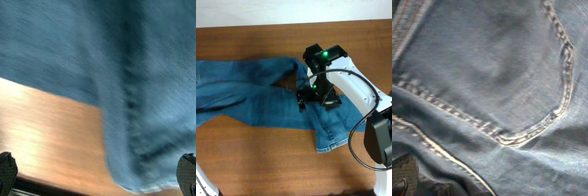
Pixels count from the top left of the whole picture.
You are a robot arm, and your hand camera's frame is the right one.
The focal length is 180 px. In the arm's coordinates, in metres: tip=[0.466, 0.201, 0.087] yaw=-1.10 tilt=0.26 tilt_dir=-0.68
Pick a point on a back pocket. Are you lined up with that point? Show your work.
Back pocket: at (494, 71)
Where the gripper would land: (485, 110)
Offset right in the picture: about 0.009 m
Offset up in the picture: about 0.033 m
Picture right, in the arm's axes = (cos(yaw), sin(yaw)) = (cos(-1.10), sin(-1.10)) = (0.454, -0.891)
Picture up, in the arm's axes = (-sin(yaw), cos(yaw)) = (0.891, 0.454)
Move = offset right * picture right + offset up * picture up = 0.009 * (0.454, -0.891) + 0.033 * (0.891, 0.454) = (0.033, 0.007) m
Target = tip + move = (0.466, 0.201) + (0.033, 0.007) = (0.499, 0.208) m
Distance to move = sqrt(0.033^2 + 0.007^2) = 0.034 m
Lined up (within 0.02 m)? 0.034 >= 0.02, so no
